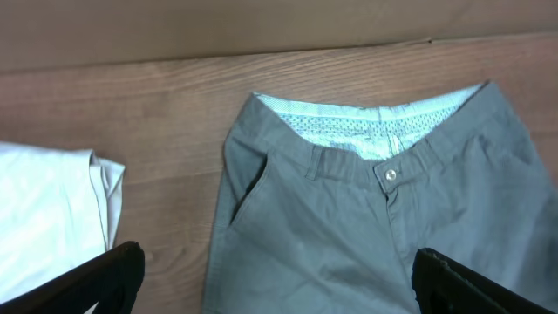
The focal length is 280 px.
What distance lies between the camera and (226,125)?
15.33 inches

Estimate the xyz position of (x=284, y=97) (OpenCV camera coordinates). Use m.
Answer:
(0.007, -0.087, 0.406)

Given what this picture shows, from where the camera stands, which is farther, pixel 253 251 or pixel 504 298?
pixel 253 251

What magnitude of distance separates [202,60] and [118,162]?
0.589 ft

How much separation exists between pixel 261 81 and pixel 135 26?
169 mm

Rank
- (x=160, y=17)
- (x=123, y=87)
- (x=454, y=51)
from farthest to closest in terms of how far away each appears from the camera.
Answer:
(x=454, y=51) → (x=123, y=87) → (x=160, y=17)

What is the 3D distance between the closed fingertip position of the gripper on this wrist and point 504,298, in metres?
0.061

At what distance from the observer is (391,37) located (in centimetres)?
43.4

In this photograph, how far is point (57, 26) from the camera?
300mm

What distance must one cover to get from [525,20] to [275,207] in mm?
483

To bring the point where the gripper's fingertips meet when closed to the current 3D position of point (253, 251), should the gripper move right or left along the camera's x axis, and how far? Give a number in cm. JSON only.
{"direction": "left", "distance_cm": 3.3}

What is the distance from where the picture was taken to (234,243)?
36.2 centimetres

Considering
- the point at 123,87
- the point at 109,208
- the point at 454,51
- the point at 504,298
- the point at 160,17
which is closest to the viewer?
the point at 504,298

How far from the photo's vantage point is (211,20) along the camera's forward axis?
12.98 inches

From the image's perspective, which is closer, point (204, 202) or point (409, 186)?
point (204, 202)

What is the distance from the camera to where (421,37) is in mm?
448

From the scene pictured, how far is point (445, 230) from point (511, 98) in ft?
0.814

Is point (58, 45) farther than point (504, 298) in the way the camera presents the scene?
Yes

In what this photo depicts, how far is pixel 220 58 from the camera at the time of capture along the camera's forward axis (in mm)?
406

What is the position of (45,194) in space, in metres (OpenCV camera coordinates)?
(-0.250, 0.039, 0.298)

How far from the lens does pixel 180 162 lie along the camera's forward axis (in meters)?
0.373

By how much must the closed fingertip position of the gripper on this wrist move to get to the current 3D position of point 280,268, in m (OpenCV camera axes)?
(0.001, 0.108, 0.268)

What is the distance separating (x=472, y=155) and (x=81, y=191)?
51.9 cm

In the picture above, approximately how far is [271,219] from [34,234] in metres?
0.262

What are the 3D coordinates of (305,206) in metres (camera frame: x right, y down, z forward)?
(0.034, 0.065, 0.381)

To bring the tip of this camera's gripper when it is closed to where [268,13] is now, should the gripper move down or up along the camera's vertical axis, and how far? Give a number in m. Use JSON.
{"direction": "up", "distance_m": 0.204}

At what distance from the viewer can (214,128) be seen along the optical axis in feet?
1.268
